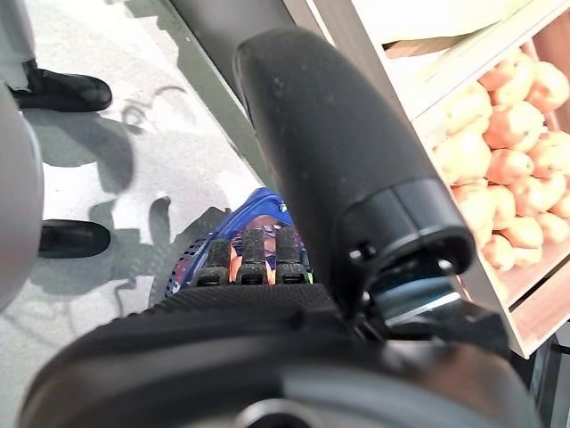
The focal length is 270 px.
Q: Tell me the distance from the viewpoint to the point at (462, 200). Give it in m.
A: I'd estimate 0.283 m.
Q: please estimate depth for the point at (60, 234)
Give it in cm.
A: Close to 48.5 cm.
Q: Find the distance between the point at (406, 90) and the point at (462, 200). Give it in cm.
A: ~13.9 cm
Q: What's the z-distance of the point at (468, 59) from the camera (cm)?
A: The point at (468, 59) sits about 23.4 cm away.
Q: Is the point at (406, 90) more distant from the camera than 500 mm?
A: No.
